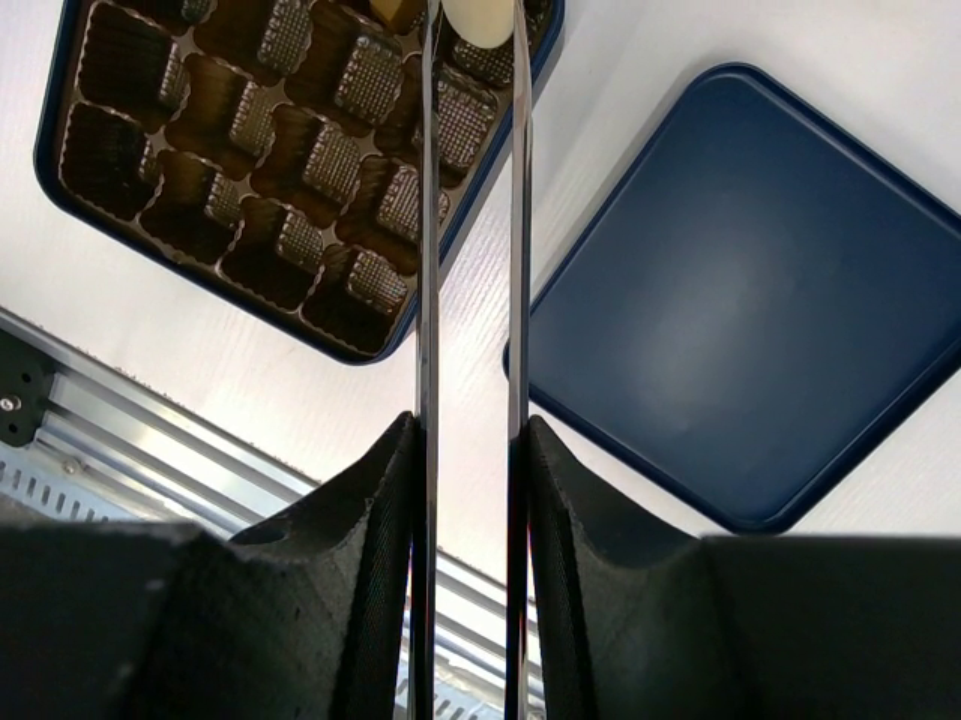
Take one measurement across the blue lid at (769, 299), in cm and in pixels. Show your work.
Physical size ≈ 18.8 cm
Edge pixels: (644, 473), (873, 156)
Size in pixels = √((873 − 644)² + (473 − 156)²) = 391 px
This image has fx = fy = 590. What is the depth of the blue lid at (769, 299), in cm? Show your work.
Distance from the camera = focal length × physical size ÷ size in pixels = 590 × 18.8 ÷ 391 = 28.4 cm
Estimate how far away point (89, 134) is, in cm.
27.1
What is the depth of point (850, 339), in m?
0.29
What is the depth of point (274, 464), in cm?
36.0
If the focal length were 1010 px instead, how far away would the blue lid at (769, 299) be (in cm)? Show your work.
Distance from the camera = focal length × physical size ÷ size in pixels = 1010 × 18.8 ÷ 391 = 48.6 cm
